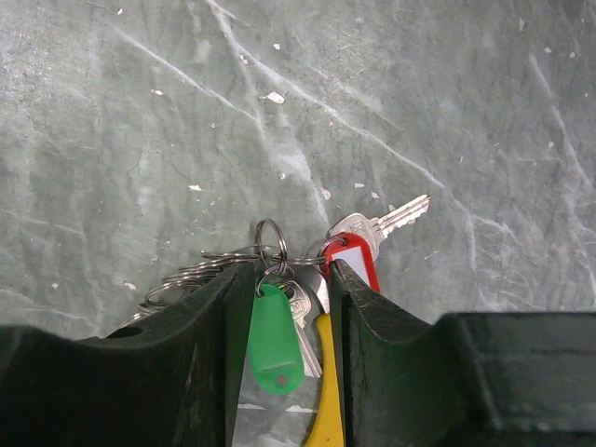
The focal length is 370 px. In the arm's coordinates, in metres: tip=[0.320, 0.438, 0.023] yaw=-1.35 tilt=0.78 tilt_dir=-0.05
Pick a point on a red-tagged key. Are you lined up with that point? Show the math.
Red-tagged key: at (355, 250)
Where the gripper would land if it went straight down: (290, 255)
Gap right in the picture ~ 0.029 m
Gap up in the picture ~ 0.001 m
Picture right, in the arm's axes = (cos(yaw), sin(yaw)) = (cos(-1.35), sin(-1.35)) = (0.219, -0.976)
Picture up, in the arm's axes = (-sin(yaw), cos(yaw)) = (0.976, 0.219)
Move = gap right * picture right + gap up * picture up = 0.029 * (0.219, -0.976) + 0.001 * (0.976, 0.219) = (0.007, -0.028) m
Target = tip + move = (0.320, 0.438) + (0.007, -0.028) = (0.327, 0.410) m
Length of the move = sqrt(0.007**2 + (-0.028)**2) = 0.029 m
Lined up (within 0.02 m)? 0.029 >= 0.02, so no
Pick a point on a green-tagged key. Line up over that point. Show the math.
Green-tagged key: at (274, 345)
Where the gripper would land if it went straight down: (290, 255)
Gap right in the picture ~ -0.011 m
Gap up in the picture ~ -0.032 m
Picture right, in the arm's axes = (cos(yaw), sin(yaw)) = (cos(-1.35), sin(-1.35)) = (0.219, -0.976)
Picture up, in the arm's axes = (-sin(yaw), cos(yaw)) = (0.976, 0.219)
Move = gap right * picture right + gap up * picture up = -0.011 * (0.219, -0.976) + (-0.032) * (0.976, 0.219) = (-0.034, 0.004) m
Target = tip + move = (0.320, 0.438) + (-0.034, 0.004) = (0.286, 0.442) m
Length of the move = sqrt((-0.034)**2 + 0.004**2) = 0.034 m
Lined up to begin with (within 0.02 m)? 0.034 >= 0.02, so no
